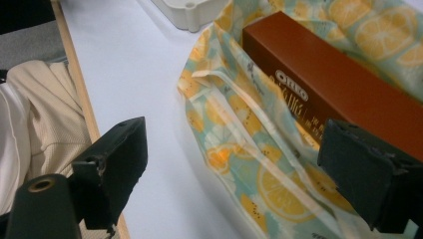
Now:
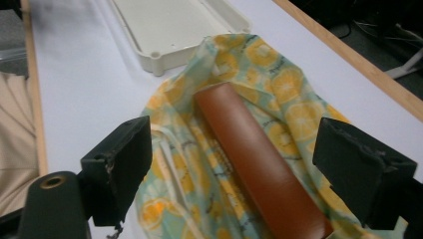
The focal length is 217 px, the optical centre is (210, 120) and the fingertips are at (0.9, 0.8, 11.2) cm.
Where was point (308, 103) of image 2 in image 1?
[389, 11]
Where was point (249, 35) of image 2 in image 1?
out of view
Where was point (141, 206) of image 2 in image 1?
[205, 152]
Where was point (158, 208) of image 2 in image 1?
[222, 156]
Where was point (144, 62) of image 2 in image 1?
[178, 17]
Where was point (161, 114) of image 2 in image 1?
[207, 59]
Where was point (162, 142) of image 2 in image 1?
[212, 91]
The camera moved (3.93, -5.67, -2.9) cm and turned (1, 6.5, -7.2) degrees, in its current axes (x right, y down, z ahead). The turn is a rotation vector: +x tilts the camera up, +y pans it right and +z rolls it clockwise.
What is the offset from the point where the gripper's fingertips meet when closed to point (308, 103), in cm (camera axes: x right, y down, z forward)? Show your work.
Match in image 1: (389, 11)
Lens distortion: small
With the camera's turn undone = (389, 11) rotated by (-1, -6.5, 7.2) degrees = (360, 44)
Disparity in y = 44 − 103 = -59 px
Pixels from centre = 44 − 120 = -76 px
Depth = (focal length × move down − pixels from centre × move ahead) / disparity = (217 × (-5.67) − (-76) × (-2.9)) / (-59) = (-1230.39 − 220.4) / (-59) = -1450.79 / (-59) = 24.6 cm
Right of the camera = (x − centre x) × depth / focal length = (308 − 210) × 24.6 / 217 = 11.1 cm
Down from the camera = (y − centre y) × depth / focal length = (103 − 120) × 24.6 / 217 = -1.9 cm
From the fingertips = (right, down, depth) − fingertips = (11.1, -1.9, 24.6) − (0.9, 0.8, 11.2) = (10.2, -2.7, 13.4) cm
Between the fingers? no
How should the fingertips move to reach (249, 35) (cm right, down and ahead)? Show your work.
Match in image 1: out of view, so can't triangulate
Depth by eye ≈ 29.9 cm
Right of the camera = (x − centre x) × depth / focal length = (249 − 210) × 29.9 / 217 = 5.4 cm
Down from the camera = (y − centre y) × depth / focal length = (35 − 120) × 29.9 / 217 = -11.7 cm
From the fingertips = (right, down, depth) − fingertips = (5.4, -11.7, 29.9) − (0.9, 0.8, 11.2) = (4.5, -12.5, 18.7) cm
Between the fingers? no
